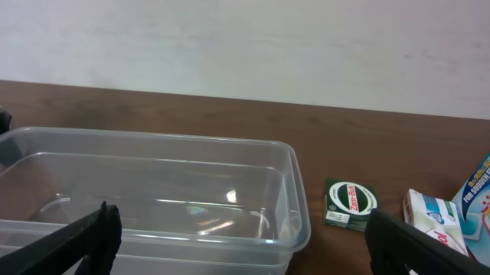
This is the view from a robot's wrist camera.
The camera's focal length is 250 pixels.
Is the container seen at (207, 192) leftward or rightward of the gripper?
Left for the container seen at (207, 192).
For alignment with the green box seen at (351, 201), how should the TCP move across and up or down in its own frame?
Aligning the claw with the green box seen at (351, 201) in the gripper frame takes 13.0 centimetres to the right and 12.4 centimetres down.
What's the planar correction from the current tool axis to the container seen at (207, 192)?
Move 4.5 centimetres to the left and 12.0 centimetres down.
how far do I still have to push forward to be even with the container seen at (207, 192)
About 18.0 centimetres.
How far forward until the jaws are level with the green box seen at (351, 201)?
It's 16.8 centimetres.
